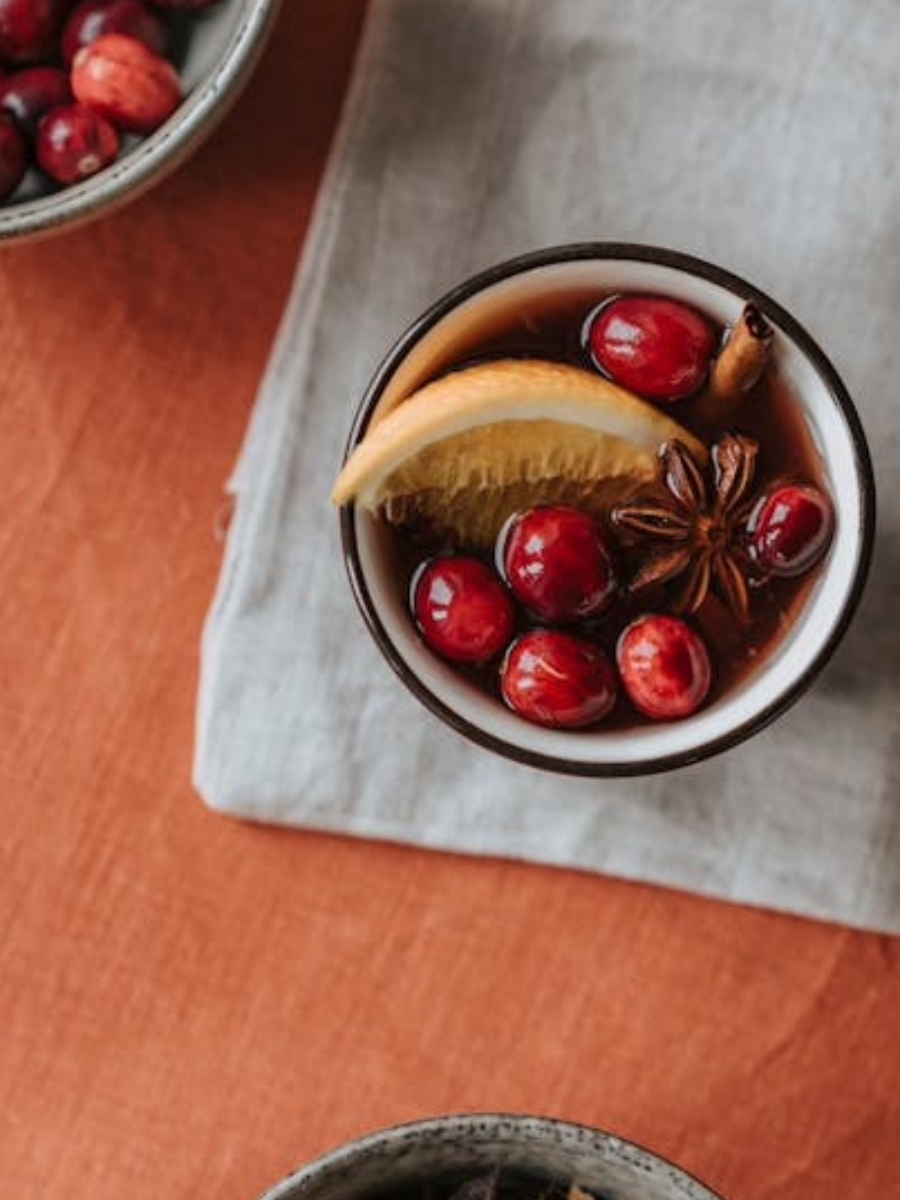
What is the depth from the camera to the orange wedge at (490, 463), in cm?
62.5
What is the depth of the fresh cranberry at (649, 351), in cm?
63.6
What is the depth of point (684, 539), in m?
0.638
